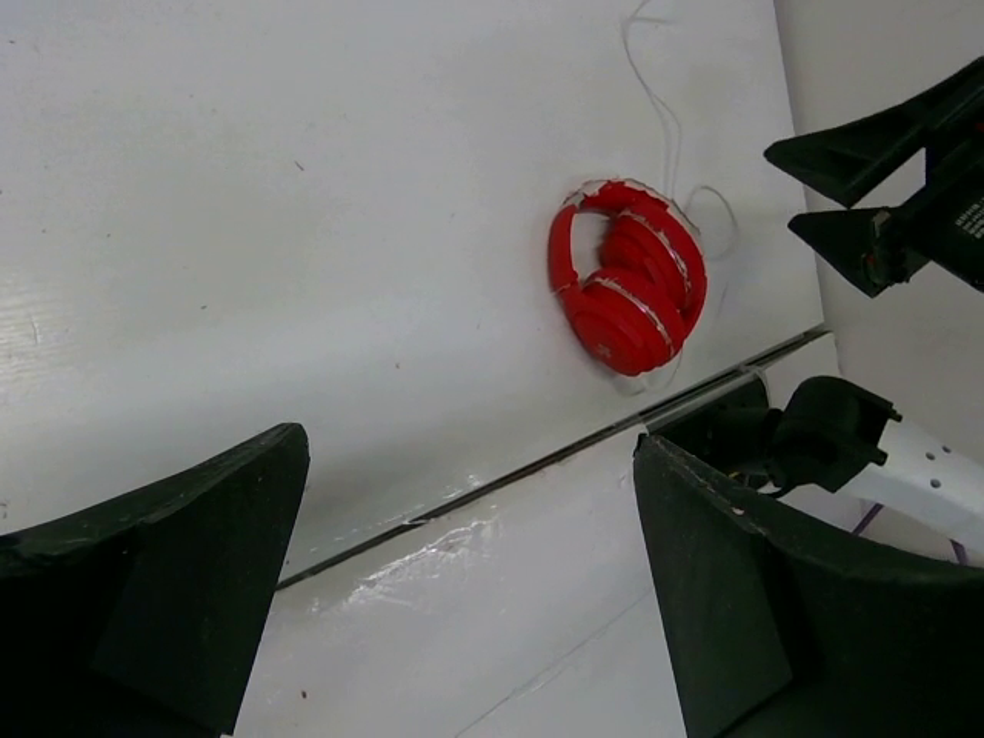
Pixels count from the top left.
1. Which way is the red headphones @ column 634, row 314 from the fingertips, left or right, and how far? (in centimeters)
Right 10.6 cm.
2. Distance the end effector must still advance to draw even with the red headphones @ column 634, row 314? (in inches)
About 9.0 in.
